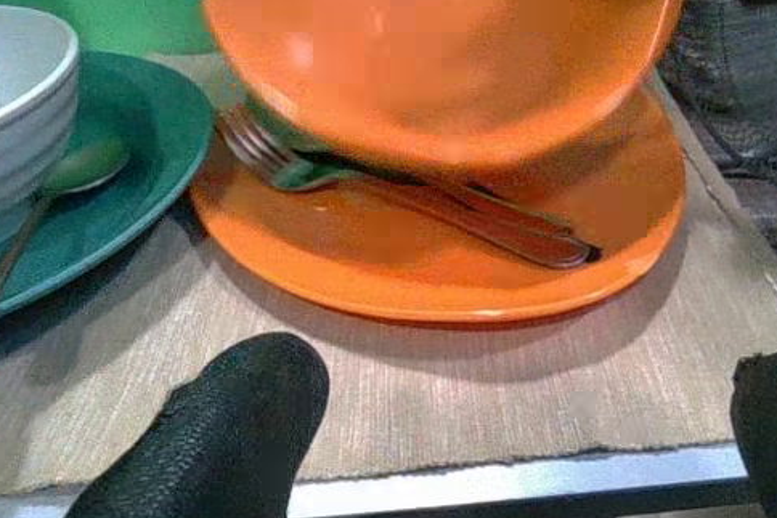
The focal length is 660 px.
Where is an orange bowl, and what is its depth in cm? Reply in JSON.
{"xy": [443, 48], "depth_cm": 32.7}
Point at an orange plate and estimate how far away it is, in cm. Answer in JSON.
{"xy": [358, 254], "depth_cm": 26.3}
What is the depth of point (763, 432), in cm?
9.1
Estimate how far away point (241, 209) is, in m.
0.273
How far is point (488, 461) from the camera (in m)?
0.208
